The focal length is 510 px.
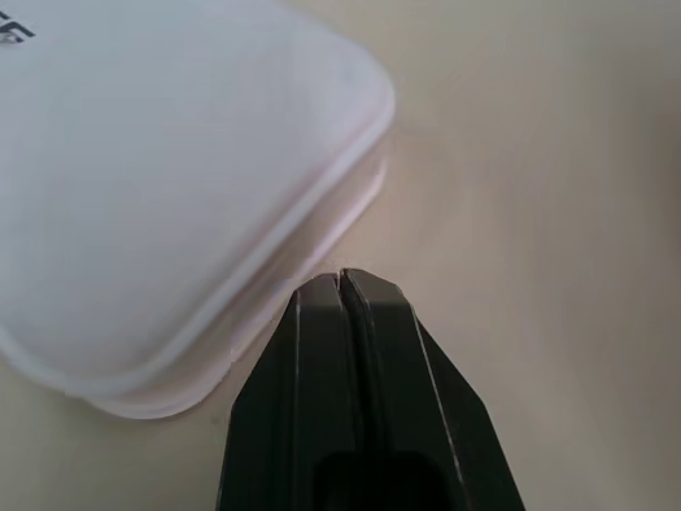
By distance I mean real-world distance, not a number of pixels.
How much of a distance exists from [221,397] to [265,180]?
40 mm

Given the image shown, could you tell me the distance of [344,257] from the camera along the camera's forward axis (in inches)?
4.26

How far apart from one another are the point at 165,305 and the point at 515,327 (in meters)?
0.07

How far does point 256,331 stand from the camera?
0.303 ft

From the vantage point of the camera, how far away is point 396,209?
0.12m

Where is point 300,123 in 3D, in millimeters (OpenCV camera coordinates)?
(-8, -26, 100)

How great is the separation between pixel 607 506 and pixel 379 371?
57 mm

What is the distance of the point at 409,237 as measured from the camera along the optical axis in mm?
113

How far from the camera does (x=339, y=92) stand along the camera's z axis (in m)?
0.10

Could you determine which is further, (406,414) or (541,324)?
(541,324)

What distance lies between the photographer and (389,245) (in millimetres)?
111

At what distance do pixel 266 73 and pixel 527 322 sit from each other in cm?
7.4

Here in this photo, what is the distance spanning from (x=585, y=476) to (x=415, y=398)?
0.05 metres

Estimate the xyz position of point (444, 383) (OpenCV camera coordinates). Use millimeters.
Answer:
(13, 16, 66)

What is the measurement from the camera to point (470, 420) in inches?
2.42

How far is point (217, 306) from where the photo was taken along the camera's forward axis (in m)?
0.09

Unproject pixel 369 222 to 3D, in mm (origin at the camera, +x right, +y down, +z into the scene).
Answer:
(6, -7, 113)

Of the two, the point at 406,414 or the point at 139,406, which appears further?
the point at 139,406

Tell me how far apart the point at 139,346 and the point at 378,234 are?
55 millimetres

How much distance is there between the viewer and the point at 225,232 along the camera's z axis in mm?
88

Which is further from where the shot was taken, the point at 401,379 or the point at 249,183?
the point at 249,183
